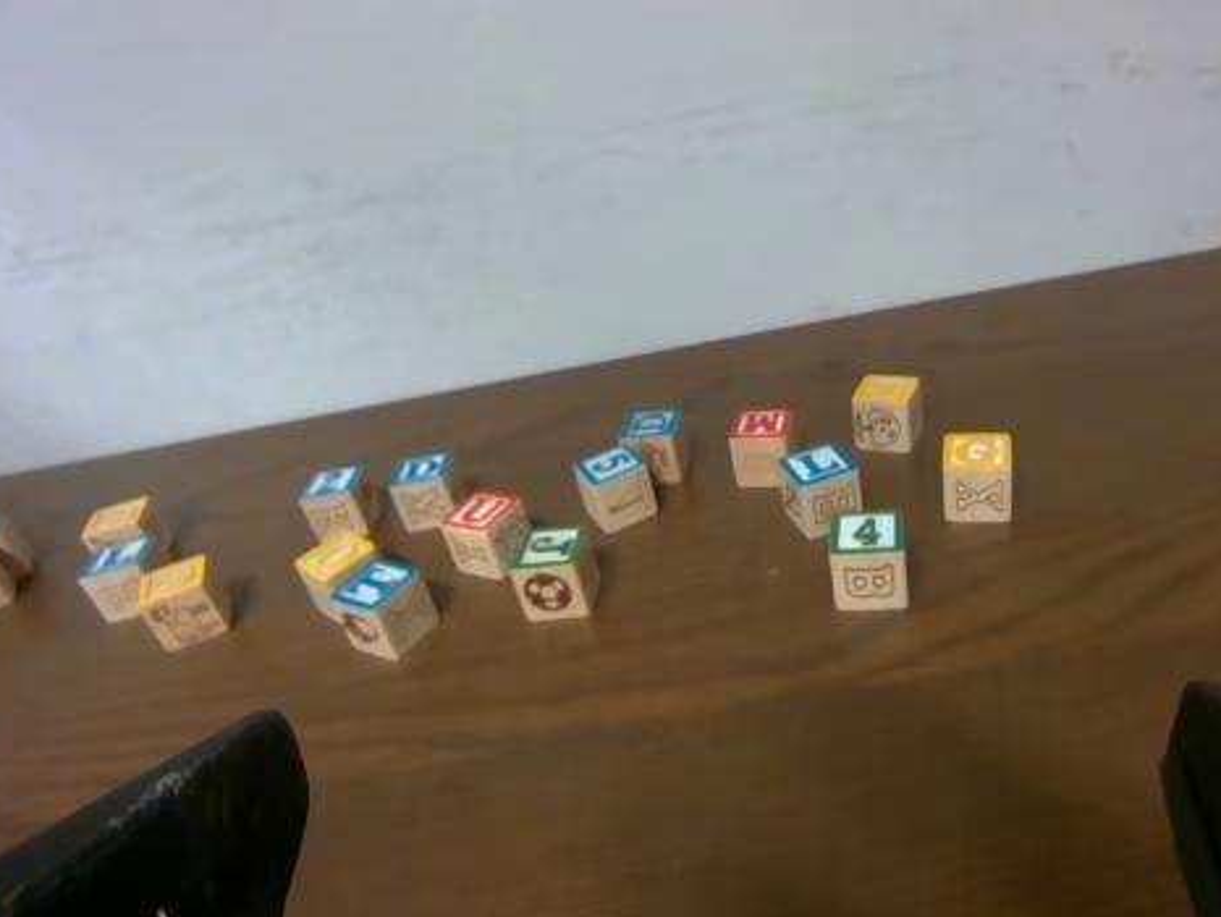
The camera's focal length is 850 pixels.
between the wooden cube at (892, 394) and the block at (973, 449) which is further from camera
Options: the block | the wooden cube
the wooden cube

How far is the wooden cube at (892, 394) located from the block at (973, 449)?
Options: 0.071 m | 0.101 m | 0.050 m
0.071 m

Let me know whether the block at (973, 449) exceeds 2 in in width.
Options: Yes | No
No

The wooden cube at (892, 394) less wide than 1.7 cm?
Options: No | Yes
No

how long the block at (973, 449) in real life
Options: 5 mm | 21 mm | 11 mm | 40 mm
40 mm

